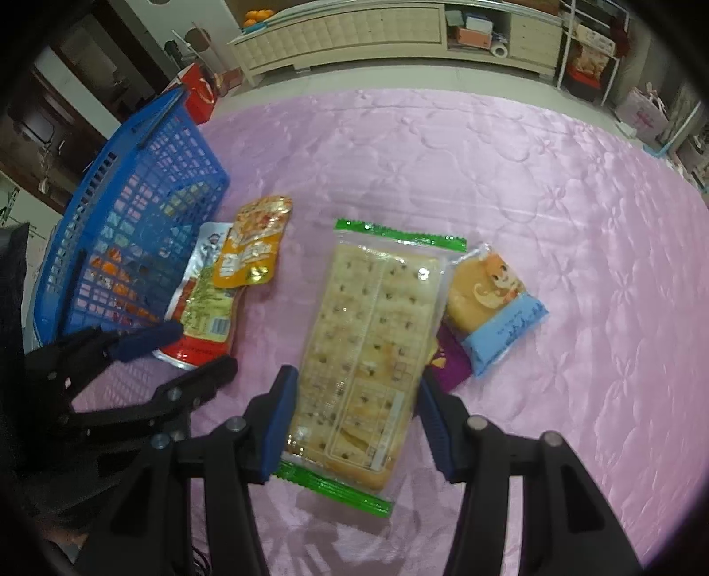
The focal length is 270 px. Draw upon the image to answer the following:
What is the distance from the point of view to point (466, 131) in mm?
214

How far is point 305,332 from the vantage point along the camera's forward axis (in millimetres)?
189

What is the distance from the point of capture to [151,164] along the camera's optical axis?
0.487 feet

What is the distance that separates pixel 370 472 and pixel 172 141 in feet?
0.884

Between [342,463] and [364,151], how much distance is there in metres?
0.247

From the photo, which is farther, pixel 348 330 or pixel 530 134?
pixel 530 134

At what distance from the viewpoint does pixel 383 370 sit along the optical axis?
0.346ft

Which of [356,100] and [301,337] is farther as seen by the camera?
[356,100]

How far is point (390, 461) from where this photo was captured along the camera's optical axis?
0.319 ft

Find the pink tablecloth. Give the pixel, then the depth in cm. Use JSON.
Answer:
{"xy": [510, 169], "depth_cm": 19.2}

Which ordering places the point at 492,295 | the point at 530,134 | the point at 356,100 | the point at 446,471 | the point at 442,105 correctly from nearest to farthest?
the point at 446,471
the point at 492,295
the point at 530,134
the point at 442,105
the point at 356,100

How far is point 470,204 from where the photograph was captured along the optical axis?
0.190 m

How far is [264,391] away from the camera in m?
0.183

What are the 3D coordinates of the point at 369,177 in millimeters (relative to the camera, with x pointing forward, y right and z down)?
(218, 12, -108)

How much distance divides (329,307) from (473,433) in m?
0.077

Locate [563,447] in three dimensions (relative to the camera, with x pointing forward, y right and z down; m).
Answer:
(0.054, 0.062, 0.044)

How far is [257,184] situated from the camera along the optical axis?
0.246 metres

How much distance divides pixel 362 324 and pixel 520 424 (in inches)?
5.00
